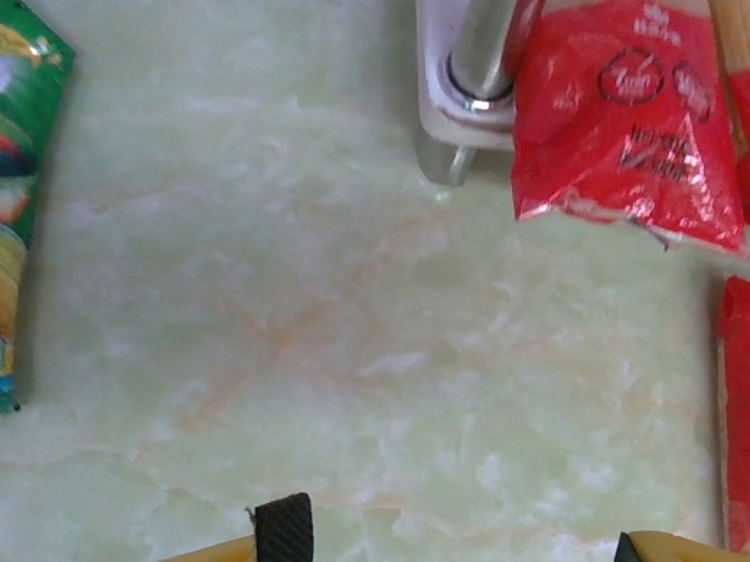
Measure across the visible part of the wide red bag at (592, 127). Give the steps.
Actual size ≈ 7.4 cm
Edge pixels: (515, 127), (729, 127)
Size in the image = 729 − 515 = 214 px
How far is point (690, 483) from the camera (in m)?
0.265
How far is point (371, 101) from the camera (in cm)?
27.3
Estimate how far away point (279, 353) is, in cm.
23.5
